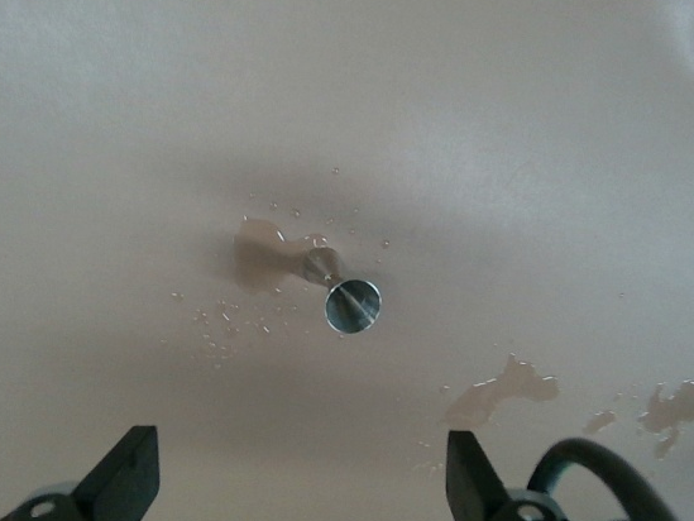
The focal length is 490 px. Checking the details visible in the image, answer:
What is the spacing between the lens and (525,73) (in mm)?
514

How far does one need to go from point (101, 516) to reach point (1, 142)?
396 mm

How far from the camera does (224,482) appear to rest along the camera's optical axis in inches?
21.76

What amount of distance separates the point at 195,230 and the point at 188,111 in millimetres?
108

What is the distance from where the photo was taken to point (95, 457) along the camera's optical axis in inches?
19.68

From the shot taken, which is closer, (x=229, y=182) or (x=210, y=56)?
(x=210, y=56)

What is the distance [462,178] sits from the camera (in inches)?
20.78

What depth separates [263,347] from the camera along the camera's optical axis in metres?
0.517

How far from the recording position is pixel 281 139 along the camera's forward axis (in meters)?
0.461

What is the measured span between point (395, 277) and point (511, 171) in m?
0.173

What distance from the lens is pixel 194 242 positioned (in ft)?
1.526

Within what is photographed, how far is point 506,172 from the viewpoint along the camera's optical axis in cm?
54.1

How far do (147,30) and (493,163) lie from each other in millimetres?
360

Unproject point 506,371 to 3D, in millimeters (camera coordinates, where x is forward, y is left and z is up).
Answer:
(624, -202, -141)

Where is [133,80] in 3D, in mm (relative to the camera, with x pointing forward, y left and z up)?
(412, 182, 153)

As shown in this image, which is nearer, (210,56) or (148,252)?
(210,56)

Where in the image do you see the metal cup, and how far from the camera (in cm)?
[352,305], 40.4 cm

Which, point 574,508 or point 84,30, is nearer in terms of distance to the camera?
point 84,30
